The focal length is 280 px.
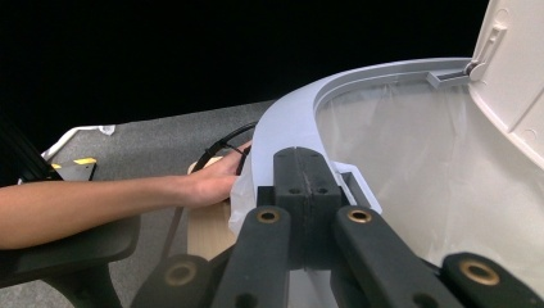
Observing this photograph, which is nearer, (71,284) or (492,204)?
(492,204)

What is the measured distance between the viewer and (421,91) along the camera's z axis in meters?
0.206

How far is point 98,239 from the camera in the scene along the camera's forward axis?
1.178 ft

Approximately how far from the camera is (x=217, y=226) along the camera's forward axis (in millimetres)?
394

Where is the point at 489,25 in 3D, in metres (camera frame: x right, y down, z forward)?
(0.139, -0.082, 0.177)

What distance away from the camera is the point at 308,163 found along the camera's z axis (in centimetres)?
10.2

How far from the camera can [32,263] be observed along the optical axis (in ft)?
1.100

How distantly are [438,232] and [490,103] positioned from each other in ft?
0.487

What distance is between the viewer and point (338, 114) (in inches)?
8.08

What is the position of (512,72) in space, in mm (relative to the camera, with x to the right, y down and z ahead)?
(149, -50, 171)

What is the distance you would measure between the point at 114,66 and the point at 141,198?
113.6 cm

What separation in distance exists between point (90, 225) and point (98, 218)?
15 millimetres

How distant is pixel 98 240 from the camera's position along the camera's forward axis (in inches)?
14.10

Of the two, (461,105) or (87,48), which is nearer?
(461,105)

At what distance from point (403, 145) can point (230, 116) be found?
1.498 meters

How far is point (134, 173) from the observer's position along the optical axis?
4.515 feet

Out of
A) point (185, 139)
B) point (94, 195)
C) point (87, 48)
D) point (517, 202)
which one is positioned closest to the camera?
point (517, 202)
